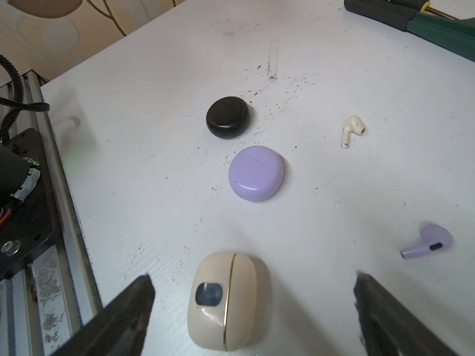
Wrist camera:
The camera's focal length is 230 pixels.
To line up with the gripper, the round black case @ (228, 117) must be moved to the right in this image.
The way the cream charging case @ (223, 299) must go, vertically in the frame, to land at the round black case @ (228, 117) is up.
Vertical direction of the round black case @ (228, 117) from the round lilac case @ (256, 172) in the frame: up
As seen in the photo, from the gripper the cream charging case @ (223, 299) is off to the left.
